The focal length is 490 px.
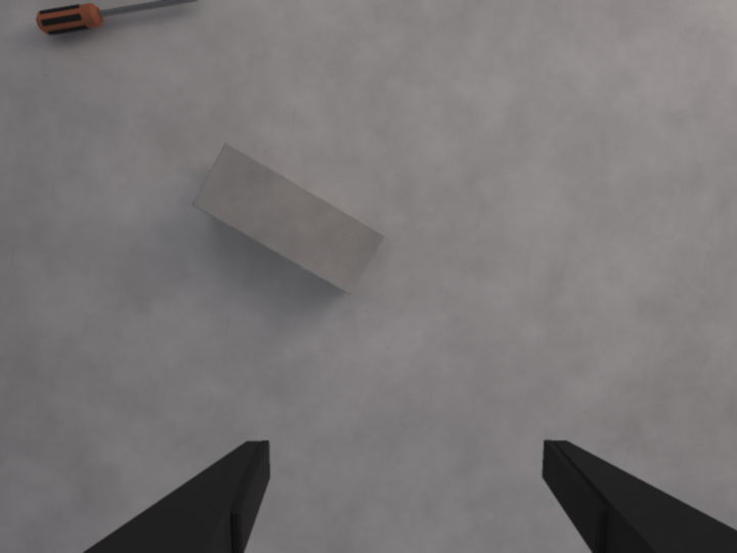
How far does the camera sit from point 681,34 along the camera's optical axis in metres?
0.368

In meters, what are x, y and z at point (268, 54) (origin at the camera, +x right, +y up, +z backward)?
(-0.073, 0.162, -0.363)

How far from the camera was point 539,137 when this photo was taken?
0.373 meters

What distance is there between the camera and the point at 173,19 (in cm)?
35.9

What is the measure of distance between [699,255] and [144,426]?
1.491ft

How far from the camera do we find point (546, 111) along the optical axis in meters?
0.372

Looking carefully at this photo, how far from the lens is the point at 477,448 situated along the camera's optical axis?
39.8 centimetres

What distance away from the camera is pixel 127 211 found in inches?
14.64

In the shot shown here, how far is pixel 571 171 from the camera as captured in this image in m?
0.377

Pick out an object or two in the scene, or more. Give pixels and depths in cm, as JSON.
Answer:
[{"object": "screwdriver", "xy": [89, 15], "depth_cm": 34.3}, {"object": "block", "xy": [288, 218], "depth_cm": 33.6}]

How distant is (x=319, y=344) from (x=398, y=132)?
6.79 inches

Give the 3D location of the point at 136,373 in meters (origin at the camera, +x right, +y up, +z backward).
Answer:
(-0.180, -0.075, -0.385)

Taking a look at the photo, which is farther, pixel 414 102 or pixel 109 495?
pixel 109 495

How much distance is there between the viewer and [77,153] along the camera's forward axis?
1.203ft

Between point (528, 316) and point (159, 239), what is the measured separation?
0.290 meters
